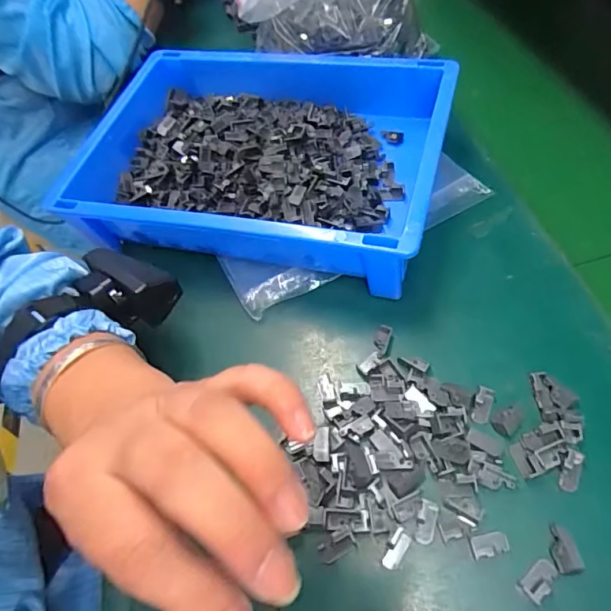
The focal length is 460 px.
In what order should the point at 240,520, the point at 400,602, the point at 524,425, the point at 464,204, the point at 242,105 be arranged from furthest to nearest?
the point at 242,105 > the point at 464,204 > the point at 524,425 > the point at 400,602 > the point at 240,520

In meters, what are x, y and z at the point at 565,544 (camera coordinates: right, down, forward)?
(0.140, 0.127, 0.253)

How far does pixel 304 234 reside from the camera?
31.2cm

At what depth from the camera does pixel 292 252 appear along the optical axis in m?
0.34

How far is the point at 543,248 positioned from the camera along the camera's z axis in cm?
34.9

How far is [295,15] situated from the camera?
416 mm

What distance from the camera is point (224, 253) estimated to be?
385 millimetres

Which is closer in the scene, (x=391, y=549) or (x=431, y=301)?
(x=391, y=549)

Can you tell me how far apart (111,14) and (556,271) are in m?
0.56

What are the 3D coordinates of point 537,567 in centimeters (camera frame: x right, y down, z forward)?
(12.5, 13.9, 25.5)

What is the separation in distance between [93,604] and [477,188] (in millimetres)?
415

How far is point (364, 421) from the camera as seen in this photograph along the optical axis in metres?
0.30

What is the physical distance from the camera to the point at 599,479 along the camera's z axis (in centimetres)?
26.9

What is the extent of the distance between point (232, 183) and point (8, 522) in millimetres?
270

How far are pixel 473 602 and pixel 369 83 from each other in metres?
0.40

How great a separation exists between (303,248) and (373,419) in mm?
125

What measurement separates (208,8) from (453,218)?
20.30 inches

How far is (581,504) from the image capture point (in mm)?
264

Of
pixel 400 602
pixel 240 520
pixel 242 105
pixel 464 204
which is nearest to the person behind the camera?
pixel 240 520

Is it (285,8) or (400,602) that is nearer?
(400,602)

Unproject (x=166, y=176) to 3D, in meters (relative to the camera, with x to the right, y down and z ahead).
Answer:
(-0.125, -0.118, 0.415)

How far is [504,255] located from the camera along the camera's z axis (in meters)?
0.35

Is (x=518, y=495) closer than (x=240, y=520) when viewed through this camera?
No
